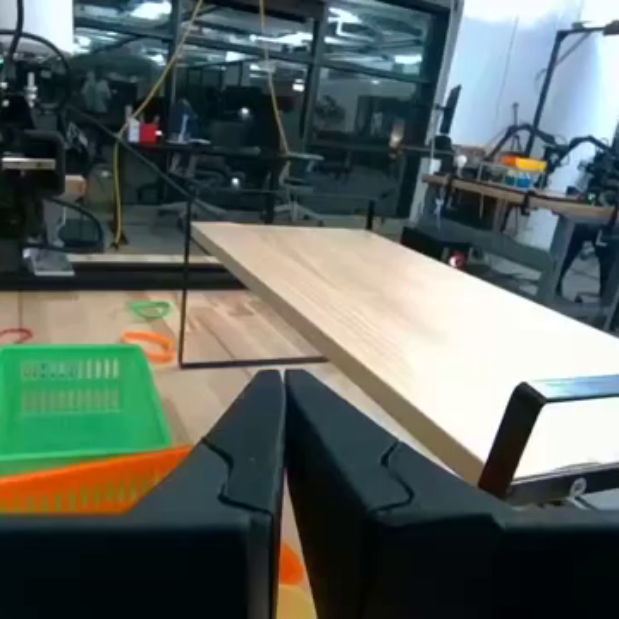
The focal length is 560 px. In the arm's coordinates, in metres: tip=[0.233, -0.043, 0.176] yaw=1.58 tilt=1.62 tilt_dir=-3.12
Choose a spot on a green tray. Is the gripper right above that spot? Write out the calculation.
Green tray: pixel (69, 410)
Where the gripper would land: below the image
Offset right in the image ≈ -0.136 m
Offset up in the image ≈ 0.306 m
Image right, in the arm's axes = (cos(yaw), sin(yaw)) = (cos(1.58), sin(1.58)) = (-0.009, 1.000)
Image up, in the arm's axes = (-sin(yaw), cos(yaw)) = (-1.000, -0.009)
Move = offset right * image right + offset up * image up = -0.136 * (-0.009, 1.000) + 0.306 * (-1.000, -0.009) = (-0.305, -0.139) m
Goal = tip + move = (0.233, -0.043) + (-0.305, -0.139) = (-0.072, -0.182) m
Length of the move = sqrt((-0.305)^2 + (-0.139)^2) = 0.335 m
Lined up (within 0.02 m)? 0.335 >= 0.02, so no
